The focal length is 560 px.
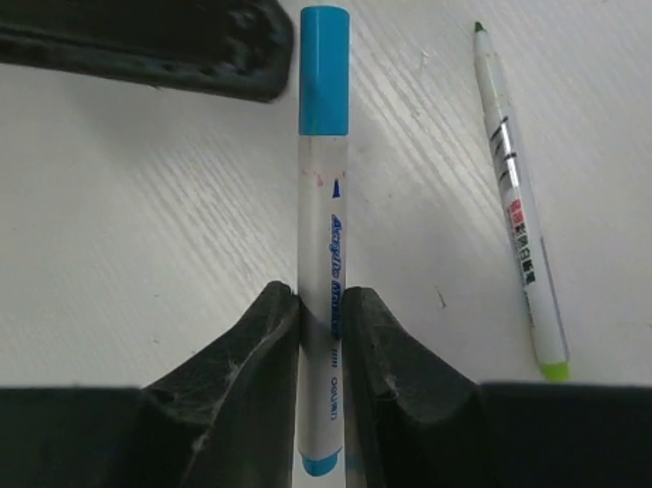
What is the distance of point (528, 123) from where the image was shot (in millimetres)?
199

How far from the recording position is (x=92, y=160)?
22.9cm

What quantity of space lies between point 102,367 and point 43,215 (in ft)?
0.227

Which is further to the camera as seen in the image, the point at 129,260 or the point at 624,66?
the point at 129,260

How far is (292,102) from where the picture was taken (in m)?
0.214

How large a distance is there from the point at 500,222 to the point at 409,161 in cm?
4.0

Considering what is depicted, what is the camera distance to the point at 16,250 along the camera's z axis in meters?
0.238

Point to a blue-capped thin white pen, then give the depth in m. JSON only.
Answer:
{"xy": [322, 177], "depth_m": 0.133}

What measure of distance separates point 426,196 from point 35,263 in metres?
0.166

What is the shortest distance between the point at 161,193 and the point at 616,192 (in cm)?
17.3

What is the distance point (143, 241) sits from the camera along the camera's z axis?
22.7 cm

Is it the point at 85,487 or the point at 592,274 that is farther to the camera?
the point at 592,274

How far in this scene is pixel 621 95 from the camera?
0.634 ft

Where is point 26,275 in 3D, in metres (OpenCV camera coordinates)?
(-0.129, 0.014, 0.238)

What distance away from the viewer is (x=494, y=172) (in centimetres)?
20.3

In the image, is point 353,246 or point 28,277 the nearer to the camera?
point 353,246

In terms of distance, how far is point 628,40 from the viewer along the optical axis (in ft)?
0.629

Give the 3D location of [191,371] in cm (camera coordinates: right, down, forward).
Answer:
(-2.1, 2.0, 8.6)
